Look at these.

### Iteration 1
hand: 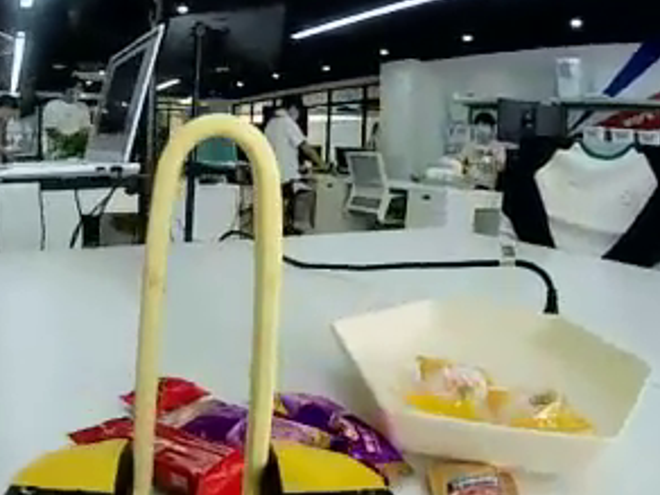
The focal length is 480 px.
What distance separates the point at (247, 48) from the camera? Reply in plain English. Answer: The point at (247, 48) has a depth from the camera of 185.4 centimetres.
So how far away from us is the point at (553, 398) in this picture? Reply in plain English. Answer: The point at (553, 398) appears at a camera distance of 21.1 centimetres.
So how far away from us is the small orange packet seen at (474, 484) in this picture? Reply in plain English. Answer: Seen from the camera, the small orange packet seen at (474, 484) lies at a depth of 18.8 centimetres.

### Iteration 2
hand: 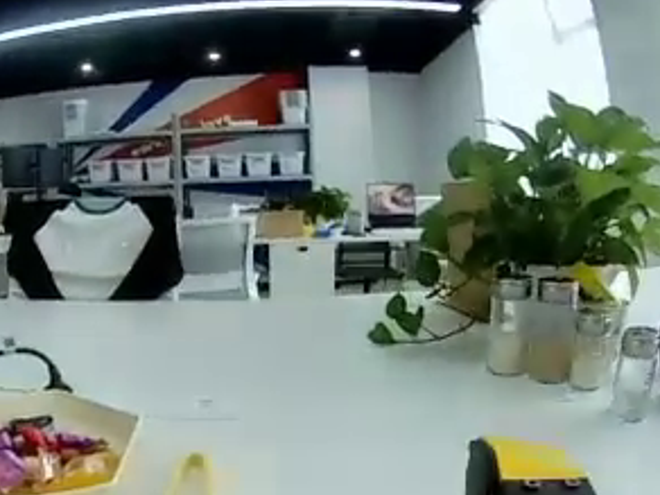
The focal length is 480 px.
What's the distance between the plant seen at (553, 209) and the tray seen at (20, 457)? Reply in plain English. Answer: The distance from the plant seen at (553, 209) to the tray seen at (20, 457) is 62.7 centimetres.
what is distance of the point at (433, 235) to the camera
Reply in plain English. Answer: Along the camera's viewing axis, the point at (433, 235) is 69.0 centimetres out.
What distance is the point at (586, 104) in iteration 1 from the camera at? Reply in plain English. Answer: From where the picture was taken, the point at (586, 104) in iteration 1 is about 442.9 centimetres away.
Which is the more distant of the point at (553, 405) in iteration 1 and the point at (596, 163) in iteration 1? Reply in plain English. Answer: Between the point at (553, 405) in iteration 1 and the point at (596, 163) in iteration 1, the one lying at greater depth is the point at (596, 163) in iteration 1.
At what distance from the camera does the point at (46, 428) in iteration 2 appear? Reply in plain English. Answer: The distance between the camera and the point at (46, 428) in iteration 2 comes out to 35.3 centimetres.
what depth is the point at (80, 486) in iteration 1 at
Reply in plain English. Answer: The point at (80, 486) in iteration 1 is at a depth of 7.4 centimetres.
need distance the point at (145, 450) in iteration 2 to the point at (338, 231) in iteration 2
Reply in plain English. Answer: The straight-line distance between the point at (145, 450) in iteration 2 and the point at (338, 231) in iteration 2 is 268.3 centimetres.
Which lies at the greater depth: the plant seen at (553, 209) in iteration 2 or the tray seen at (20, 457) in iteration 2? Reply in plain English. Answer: When the plant seen at (553, 209) in iteration 2 and the tray seen at (20, 457) in iteration 2 are compared by camera distance, the farther is the plant.
